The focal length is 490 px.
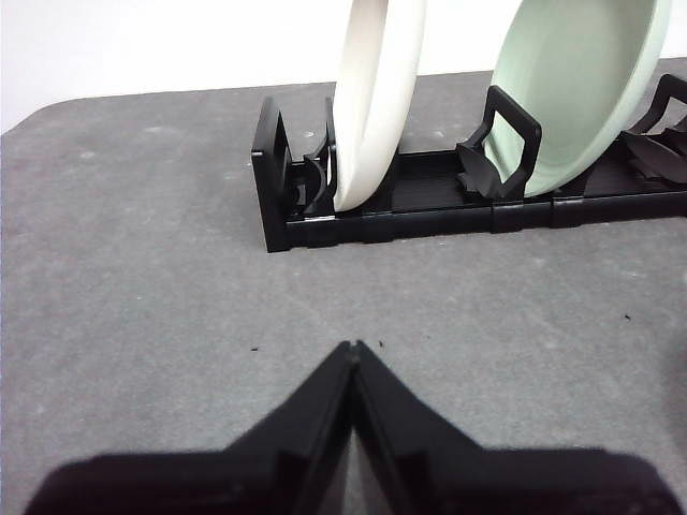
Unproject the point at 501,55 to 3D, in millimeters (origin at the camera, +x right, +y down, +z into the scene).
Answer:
(135, -183, 441)

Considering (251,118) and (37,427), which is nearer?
(37,427)

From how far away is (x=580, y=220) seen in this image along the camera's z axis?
36.5 centimetres

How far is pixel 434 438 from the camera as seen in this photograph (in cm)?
8.1

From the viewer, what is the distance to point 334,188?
0.361 meters

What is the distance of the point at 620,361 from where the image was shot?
26.2 cm

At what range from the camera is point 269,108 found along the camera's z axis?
0.375 m

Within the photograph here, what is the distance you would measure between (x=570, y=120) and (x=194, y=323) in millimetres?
292

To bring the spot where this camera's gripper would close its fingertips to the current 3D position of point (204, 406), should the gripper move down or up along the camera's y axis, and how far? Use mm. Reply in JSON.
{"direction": "down", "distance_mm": 49}

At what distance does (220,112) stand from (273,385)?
44.9 centimetres

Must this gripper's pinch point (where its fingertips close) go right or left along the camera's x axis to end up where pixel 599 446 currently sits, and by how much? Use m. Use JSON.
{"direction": "right", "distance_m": 0.112}

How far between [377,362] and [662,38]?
26.6 centimetres

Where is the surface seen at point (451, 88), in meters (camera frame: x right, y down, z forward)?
(0.131, -0.223, 0.641)

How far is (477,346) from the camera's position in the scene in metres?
0.275

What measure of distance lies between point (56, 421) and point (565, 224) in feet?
1.141

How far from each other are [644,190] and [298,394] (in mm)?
361

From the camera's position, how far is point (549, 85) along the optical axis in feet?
1.286

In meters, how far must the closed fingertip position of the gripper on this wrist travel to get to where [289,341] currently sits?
0.158

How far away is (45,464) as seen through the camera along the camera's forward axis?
0.228 meters

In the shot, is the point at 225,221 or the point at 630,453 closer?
the point at 630,453

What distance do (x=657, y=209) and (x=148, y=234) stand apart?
39.1 cm

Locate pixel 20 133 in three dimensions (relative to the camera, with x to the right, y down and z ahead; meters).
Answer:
(-0.395, -0.149, 0.584)

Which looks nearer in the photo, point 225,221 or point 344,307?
point 344,307

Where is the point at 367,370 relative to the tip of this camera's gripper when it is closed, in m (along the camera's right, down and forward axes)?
(0.004, -0.002, -0.023)

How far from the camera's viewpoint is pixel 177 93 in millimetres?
681

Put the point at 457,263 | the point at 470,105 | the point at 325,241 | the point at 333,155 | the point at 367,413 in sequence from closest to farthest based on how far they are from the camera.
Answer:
the point at 367,413 → the point at 457,263 → the point at 325,241 → the point at 333,155 → the point at 470,105

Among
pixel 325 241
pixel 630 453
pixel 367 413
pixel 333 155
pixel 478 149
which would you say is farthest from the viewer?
pixel 478 149
